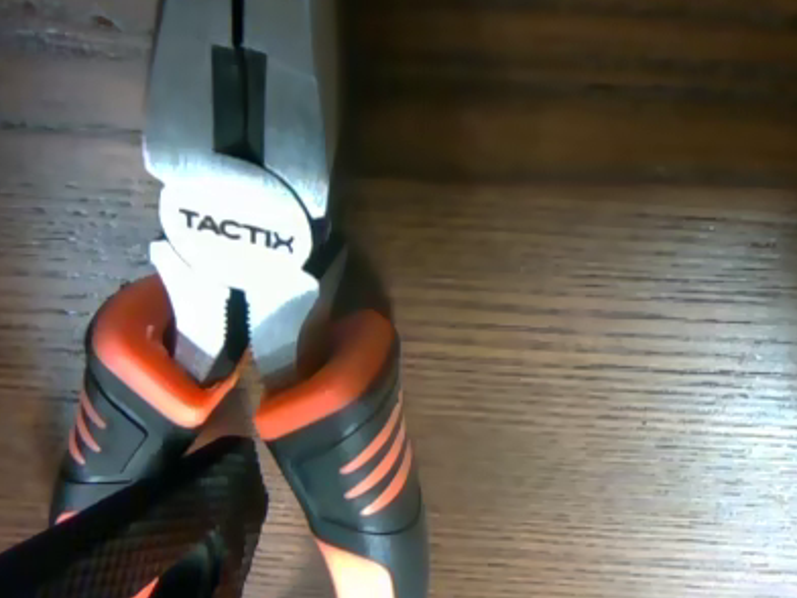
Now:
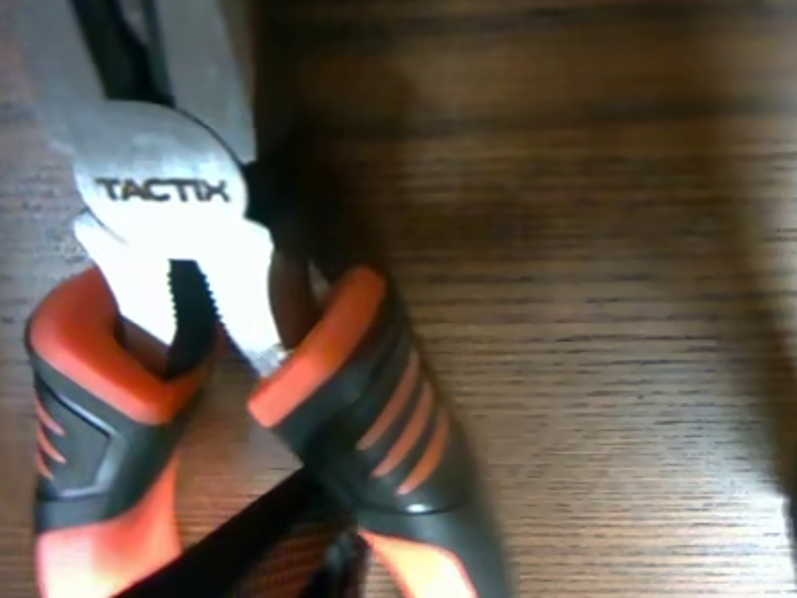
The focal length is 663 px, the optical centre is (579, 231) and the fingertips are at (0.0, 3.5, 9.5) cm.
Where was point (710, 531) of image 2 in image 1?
[694, 547]
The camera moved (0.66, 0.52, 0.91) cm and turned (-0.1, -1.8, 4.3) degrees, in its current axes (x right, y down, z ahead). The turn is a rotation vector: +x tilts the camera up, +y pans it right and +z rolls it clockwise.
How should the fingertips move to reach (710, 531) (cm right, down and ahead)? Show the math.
Same point in image 1: (694, 547)
Lens distortion: small
Without the rotation = (694, 547) rotated by (0.1, 1.8, -4.3) degrees = (739, 537)
Parallax in x = 739 - 710 = 29 px
Pixels from centre = 739 - 579 = 160 px
Depth = (focal length * move right - pixels from centre * move ahead) / parallax = (663 * 0.66 - 160 * 0.91) / 29 = (437.58 - 145.6) / 29 = 291.98 / 29 = 10.1 cm
Right of the camera = (x - centre x) * depth / focal length = (710 - 579) * 10.1 / 663 = 2.0 cm
Down from the camera = (y - centre y) * depth / focal length = (531 - 231) * 10.1 / 663 = 4.6 cm
From the fingertips = (right, down, depth) - fingertips = (2.0, 4.6, 10.1) - (0.0, 3.5, 9.5) = (2.0, 1.1, 0.6) cm
Is that point where the fingertips would close? maybe
